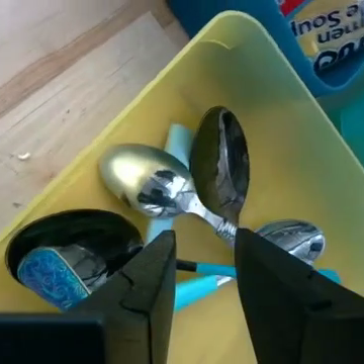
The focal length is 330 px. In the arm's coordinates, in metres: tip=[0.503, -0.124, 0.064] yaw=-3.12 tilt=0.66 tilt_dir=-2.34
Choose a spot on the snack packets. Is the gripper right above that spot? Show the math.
Snack packets: pixel (356, 29)
Going straight down, the gripper lands at: (145, 235)
Gap right in the picture ≈ 0.100 m
Gap up in the picture ≈ 0.107 m
Picture right, in the arm's axes = (cos(yaw), sin(yaw)) = (cos(-3.12), sin(-3.12)) = (-1.000, -0.022)
Picture up, in the arm's axes = (-sin(yaw), cos(yaw)) = (0.022, -1.000)
Move = gap right × picture right + gap up × picture up = 0.100 × (-1.000, -0.022) + 0.107 × (0.022, -1.000) = (-0.098, -0.109) m
Target = tip + move = (0.503, -0.124) + (-0.098, -0.109) = (0.405, -0.233) m
Distance to move = √((-0.098)² + (-0.109)²) = 0.147 m
Lined up (within 0.02 m)? 0.147 ≥ 0.02, so no
